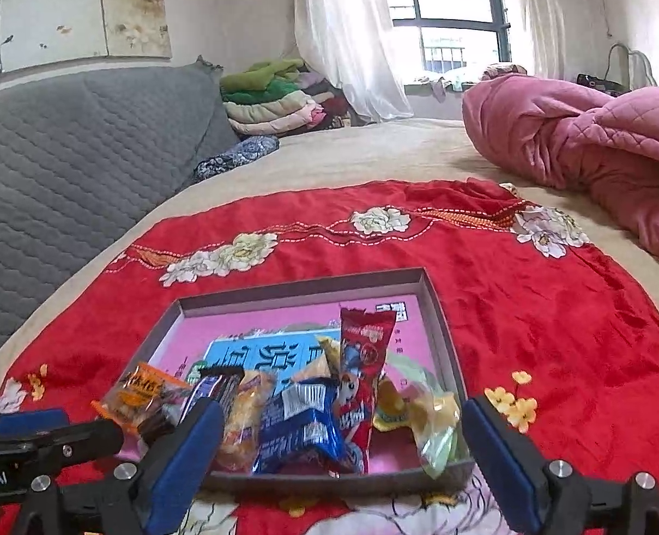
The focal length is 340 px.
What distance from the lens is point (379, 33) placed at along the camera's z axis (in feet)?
6.96

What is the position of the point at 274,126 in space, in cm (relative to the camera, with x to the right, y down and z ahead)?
(-31.4, -80.8, 176.7)

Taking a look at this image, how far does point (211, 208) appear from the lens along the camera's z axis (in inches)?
29.07

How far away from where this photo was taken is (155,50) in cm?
131.6

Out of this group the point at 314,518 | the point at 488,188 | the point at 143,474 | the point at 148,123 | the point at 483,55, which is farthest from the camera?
the point at 483,55

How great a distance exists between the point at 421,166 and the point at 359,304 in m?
0.60

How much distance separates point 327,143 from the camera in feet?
4.39

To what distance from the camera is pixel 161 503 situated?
0.197ft

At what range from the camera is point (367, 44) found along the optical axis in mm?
2199

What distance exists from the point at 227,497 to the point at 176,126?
4.623 ft

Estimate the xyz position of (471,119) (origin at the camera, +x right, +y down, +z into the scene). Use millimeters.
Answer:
(341, -375, 717)

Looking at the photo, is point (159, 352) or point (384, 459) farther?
point (159, 352)

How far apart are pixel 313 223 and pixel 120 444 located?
1.567 feet

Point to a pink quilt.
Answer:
(649,156)

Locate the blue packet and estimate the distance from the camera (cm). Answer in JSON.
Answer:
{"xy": [297, 429], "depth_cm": 18.9}

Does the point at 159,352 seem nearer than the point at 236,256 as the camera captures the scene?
Yes

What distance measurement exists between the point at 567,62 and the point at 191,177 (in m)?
3.19

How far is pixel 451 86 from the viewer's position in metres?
2.43

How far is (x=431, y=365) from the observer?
0.26 m
